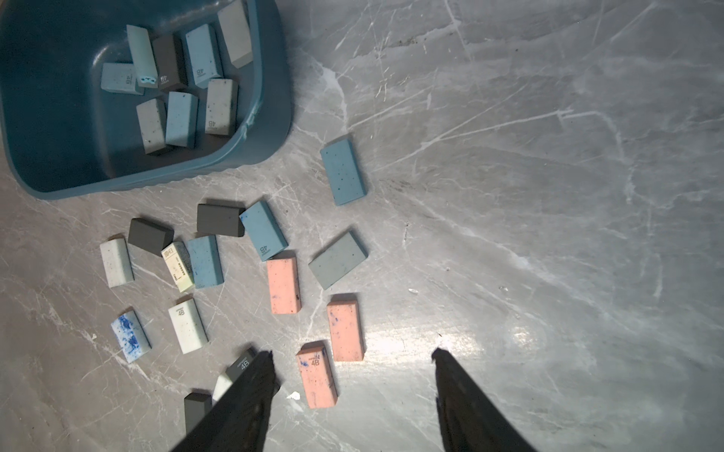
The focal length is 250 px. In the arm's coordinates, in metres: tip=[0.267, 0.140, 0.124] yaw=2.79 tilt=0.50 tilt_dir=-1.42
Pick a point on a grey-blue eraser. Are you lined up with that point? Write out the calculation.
Grey-blue eraser: pixel (338, 154)
Going straight down, the gripper lands at: (391, 283)
Offset right in the picture: about -0.042 m
Offset up in the picture: about 0.097 m
Picture right, in the arm's axes = (cos(yaw), sin(yaw)) = (cos(2.79), sin(2.79)) = (-0.939, 0.344)
Picture up, in the arm's axes = (-sin(yaw), cos(yaw)) = (-0.344, -0.939)
Move = offset right * picture right + offset up * picture up = -0.042 * (-0.939, 0.344) + 0.097 * (-0.344, -0.939) = (0.006, -0.106) m
Goal = tip + move = (0.267, 0.140) + (0.006, -0.106) = (0.273, 0.034) m
Length of the move = sqrt(0.006^2 + (-0.106)^2) = 0.106 m
Lined up (within 0.02 m)? 0.106 >= 0.02, so no
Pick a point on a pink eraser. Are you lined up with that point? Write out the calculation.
Pink eraser: pixel (280, 267)
Going straight down, the gripper lands at: (391, 283)
Offset right in the picture: about -0.093 m
Offset up in the picture: about 0.009 m
Picture right, in the arm's axes = (cos(yaw), sin(yaw)) = (cos(2.79), sin(2.79)) = (-0.939, 0.344)
Picture up, in the arm's axes = (-sin(yaw), cos(yaw)) = (-0.344, -0.939)
Move = offset right * picture right + offset up * picture up = -0.093 * (-0.939, 0.344) + 0.009 * (-0.344, -0.939) = (0.084, -0.040) m
Goal = tip + move = (0.267, 0.140) + (0.084, -0.040) = (0.351, 0.100) m
Length of the move = sqrt(0.084^2 + (-0.040)^2) = 0.093 m
Lined up (within 0.02 m)? 0.093 >= 0.02, so no
